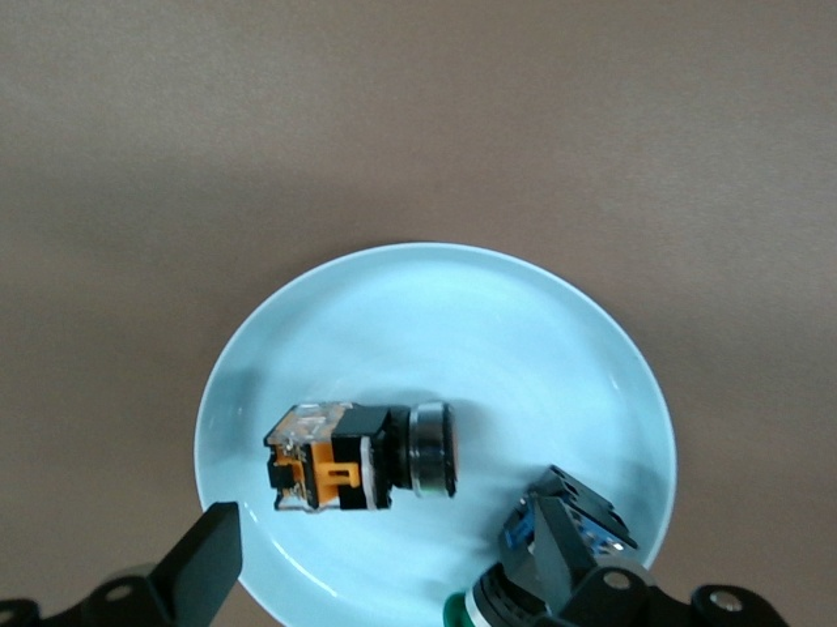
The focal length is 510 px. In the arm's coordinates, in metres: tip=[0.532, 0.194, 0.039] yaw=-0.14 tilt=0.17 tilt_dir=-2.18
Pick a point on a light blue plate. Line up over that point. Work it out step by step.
Light blue plate: pixel (432, 293)
Spot straight below the gripper: (397, 482)
Gap right in the image: about 0.011 m
Gap up in the image: about 0.062 m
Image right, in the arm's axes = (cos(yaw), sin(yaw)) = (cos(-0.14), sin(-0.14)) = (0.990, -0.140)
Image up, in the arm's axes = (-sin(yaw), cos(yaw)) = (0.140, 0.990)
Move = gap right * image right + gap up * image up = 0.011 * (0.990, -0.140) + 0.062 * (0.140, 0.990) = (0.020, 0.060) m
Target = tip + move = (0.532, 0.194) + (0.020, 0.060) = (0.552, 0.254) m
Distance to move = sqrt(0.020^2 + 0.060^2) = 0.063 m
Lined up to begin with (within 0.02 m)? 0.063 >= 0.02, so no
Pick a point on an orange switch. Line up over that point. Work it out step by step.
Orange switch: pixel (357, 457)
Spot straight below the gripper: (397, 482)
Gap right in the image: about -0.013 m
Gap up in the image: about 0.011 m
Image right, in the arm's axes = (cos(yaw), sin(yaw)) = (cos(-0.14), sin(-0.14)) = (0.990, -0.140)
Image up, in the arm's axes = (-sin(yaw), cos(yaw)) = (0.140, 0.990)
Move = gap right * image right + gap up * image up = -0.013 * (0.990, -0.140) + 0.011 * (0.140, 0.990) = (-0.011, 0.013) m
Target = tip + move = (0.532, 0.194) + (-0.011, 0.013) = (0.521, 0.207) m
Distance to move = sqrt((-0.011)^2 + 0.013^2) = 0.017 m
Lined up to begin with (within 0.02 m)? 0.017 < 0.02, so yes
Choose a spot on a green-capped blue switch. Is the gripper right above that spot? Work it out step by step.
Green-capped blue switch: pixel (518, 528)
Spot straight below the gripper: (397, 482)
Gap right in the image: about 0.044 m
Gap up in the image: about -0.029 m
Image right, in the arm's axes = (cos(yaw), sin(yaw)) = (cos(-0.14), sin(-0.14)) = (0.990, -0.140)
Image up, in the arm's axes = (-sin(yaw), cos(yaw)) = (0.140, 0.990)
Move = gap right * image right + gap up * image up = 0.044 * (0.990, -0.140) + (-0.029) * (0.140, 0.990) = (0.039, -0.035) m
Target = tip + move = (0.532, 0.194) + (0.039, -0.035) = (0.571, 0.159) m
Distance to move = sqrt(0.039^2 + (-0.035)^2) = 0.052 m
Lined up (within 0.02 m)? 0.052 >= 0.02, so no
